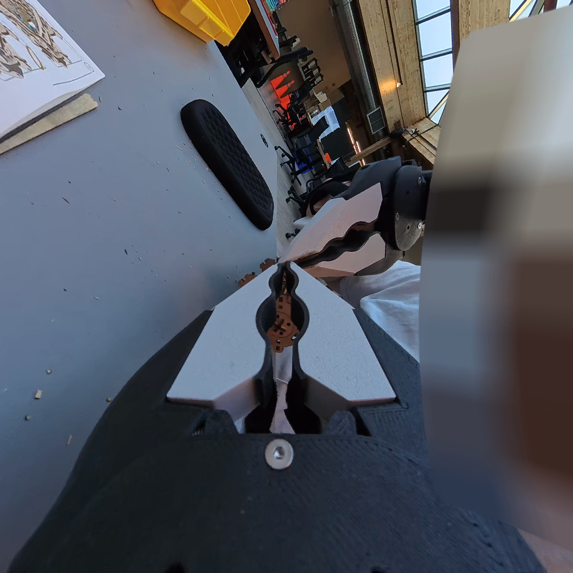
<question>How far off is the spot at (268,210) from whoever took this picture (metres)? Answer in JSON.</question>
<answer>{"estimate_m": 0.389}</answer>
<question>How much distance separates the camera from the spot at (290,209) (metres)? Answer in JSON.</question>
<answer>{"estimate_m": 3.738}</answer>
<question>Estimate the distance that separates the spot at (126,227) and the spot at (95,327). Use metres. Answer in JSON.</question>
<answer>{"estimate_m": 0.073}</answer>
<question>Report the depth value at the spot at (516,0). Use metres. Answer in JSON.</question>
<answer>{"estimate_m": 3.608}</answer>
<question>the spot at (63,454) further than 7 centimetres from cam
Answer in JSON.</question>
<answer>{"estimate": true}</answer>
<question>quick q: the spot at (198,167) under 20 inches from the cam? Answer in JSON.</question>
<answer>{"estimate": true}</answer>
